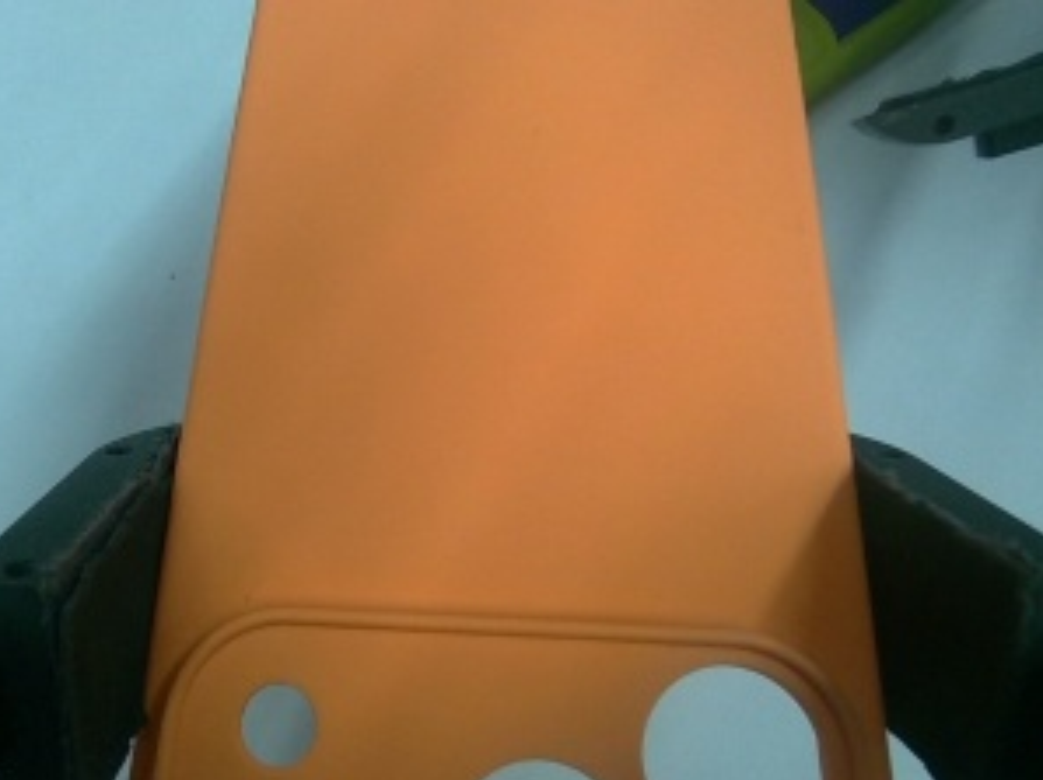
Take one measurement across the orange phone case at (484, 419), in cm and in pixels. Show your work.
Physical span: about 6.7 cm
Endpoints: (187, 419), (841, 419)
Span in the image = 841 - 187 = 654 px
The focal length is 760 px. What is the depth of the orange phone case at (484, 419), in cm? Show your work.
Depth = focal length * physical span / span in the image = 760 * 6.7 / 654 = 7.8 cm
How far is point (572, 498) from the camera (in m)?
0.076
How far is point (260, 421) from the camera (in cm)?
7.8
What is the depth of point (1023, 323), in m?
0.188
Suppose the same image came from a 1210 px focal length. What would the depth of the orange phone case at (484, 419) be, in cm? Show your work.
Depth = focal length * physical span / span in the image = 1210 * 6.7 / 654 = 12.4 cm
